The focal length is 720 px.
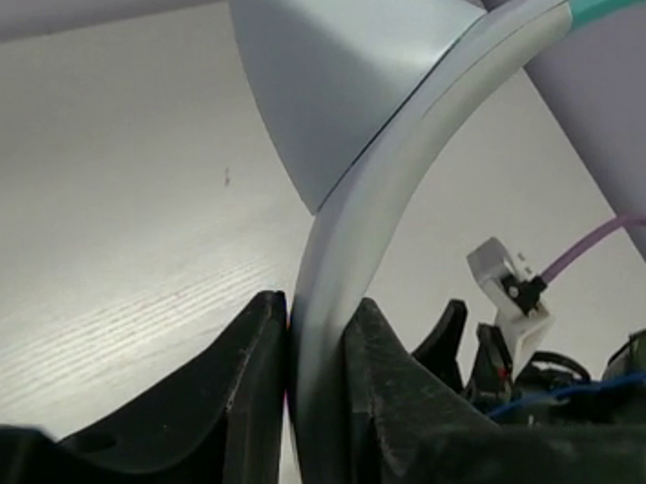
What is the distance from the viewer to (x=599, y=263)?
0.834m

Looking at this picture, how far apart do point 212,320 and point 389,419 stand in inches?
21.66

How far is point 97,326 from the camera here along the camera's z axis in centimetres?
58.0

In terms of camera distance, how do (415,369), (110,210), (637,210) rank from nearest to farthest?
(415,369) → (110,210) → (637,210)

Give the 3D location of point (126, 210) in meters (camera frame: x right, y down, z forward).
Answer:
(-0.171, -0.027, 0.626)

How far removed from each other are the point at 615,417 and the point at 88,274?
413 mm

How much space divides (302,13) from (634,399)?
347mm

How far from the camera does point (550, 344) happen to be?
0.757 m

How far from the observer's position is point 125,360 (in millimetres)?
579

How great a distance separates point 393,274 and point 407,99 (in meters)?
0.593

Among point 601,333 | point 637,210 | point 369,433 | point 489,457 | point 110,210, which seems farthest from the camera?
point 637,210

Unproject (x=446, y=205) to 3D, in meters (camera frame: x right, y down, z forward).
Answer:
(0.134, -0.040, 0.773)

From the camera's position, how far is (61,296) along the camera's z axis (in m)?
0.577

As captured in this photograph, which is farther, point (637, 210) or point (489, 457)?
point (637, 210)

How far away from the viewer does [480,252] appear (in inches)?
17.73

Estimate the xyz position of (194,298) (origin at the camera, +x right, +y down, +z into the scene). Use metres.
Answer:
(-0.111, 0.049, 0.621)

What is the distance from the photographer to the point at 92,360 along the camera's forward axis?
56.9cm

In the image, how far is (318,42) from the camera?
127 mm

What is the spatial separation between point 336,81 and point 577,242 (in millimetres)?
769

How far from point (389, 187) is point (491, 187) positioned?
2.337 ft

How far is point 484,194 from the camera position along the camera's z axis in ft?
2.630

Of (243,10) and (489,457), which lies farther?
(243,10)
